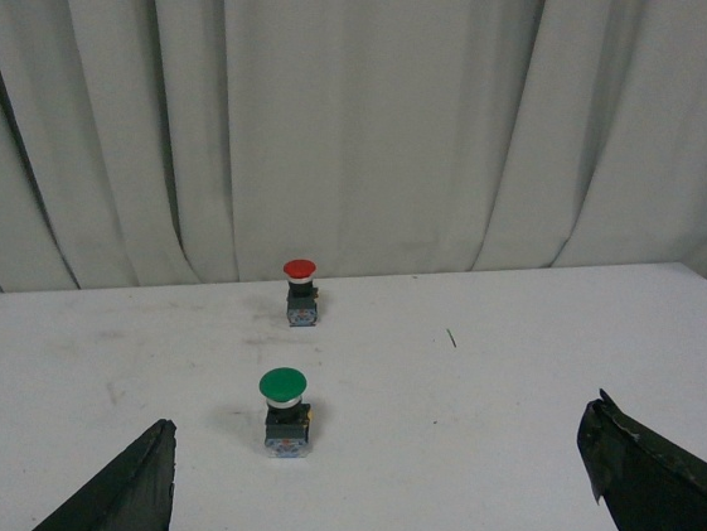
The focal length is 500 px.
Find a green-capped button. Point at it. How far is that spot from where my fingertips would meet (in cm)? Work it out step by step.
Where the fingertips would meet: pixel (359, 421), depth: about 10.0 cm
Green-capped button: pixel (284, 384), depth: about 40.1 cm
Forward = object depth - fingertip depth = 40.1 - 10.0 = 30.1 cm
Right of the fingertips: about -3.6 cm
Down from the fingertips: about 3.7 cm
Distance = sqrt(forward^2 + right^2 + down^2) = sqrt(30.1^2 + (-3.6)^2 + 3.7^2) = 30.5 cm
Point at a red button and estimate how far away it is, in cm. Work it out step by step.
Location: (300, 268)
Edge pixels: (284, 269), (315, 269)
Size in the image = 315 - 284 = 31 px
True size: about 3.7 cm
Distance = focal length * true size / size in the image = 500 * 3.7 / 31 = 59.7 cm
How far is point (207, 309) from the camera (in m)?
0.655
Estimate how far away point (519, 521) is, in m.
0.375
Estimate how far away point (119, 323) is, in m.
0.631
